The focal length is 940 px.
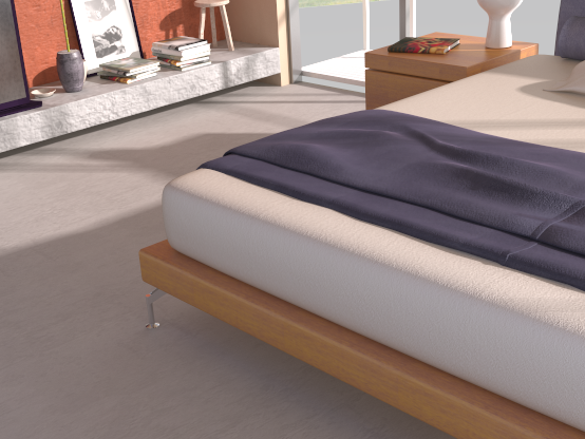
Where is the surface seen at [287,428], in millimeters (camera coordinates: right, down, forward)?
(-14, 620, 2759)

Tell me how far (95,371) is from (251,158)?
914 millimetres

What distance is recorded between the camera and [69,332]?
3377 millimetres

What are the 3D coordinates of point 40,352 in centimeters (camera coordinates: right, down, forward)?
(-89, 47, 325)

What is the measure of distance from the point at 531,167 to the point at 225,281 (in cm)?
101

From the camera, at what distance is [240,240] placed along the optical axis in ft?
9.43

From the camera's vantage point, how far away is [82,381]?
3057 millimetres

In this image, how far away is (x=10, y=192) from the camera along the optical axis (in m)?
4.85

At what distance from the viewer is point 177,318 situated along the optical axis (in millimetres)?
3445

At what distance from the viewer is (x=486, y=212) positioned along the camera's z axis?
2646 millimetres

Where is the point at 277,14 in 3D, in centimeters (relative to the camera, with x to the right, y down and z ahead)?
(-11, -139, 640)

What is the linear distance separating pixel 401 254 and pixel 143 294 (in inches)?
57.0

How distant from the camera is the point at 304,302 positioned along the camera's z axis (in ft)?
8.99

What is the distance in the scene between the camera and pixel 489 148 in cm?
318

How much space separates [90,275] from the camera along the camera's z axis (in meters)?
3.83

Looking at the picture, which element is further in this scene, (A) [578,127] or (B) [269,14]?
(B) [269,14]

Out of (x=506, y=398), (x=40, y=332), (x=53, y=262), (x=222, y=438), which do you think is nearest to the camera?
(x=506, y=398)

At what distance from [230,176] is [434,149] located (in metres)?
0.68

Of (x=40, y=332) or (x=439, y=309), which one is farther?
(x=40, y=332)

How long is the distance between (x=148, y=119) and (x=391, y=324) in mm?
3825

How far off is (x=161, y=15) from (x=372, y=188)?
3.94m

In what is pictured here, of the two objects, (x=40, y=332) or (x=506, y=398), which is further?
(x=40, y=332)

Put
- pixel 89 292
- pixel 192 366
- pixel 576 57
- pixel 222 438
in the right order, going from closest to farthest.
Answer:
pixel 222 438 → pixel 192 366 → pixel 89 292 → pixel 576 57
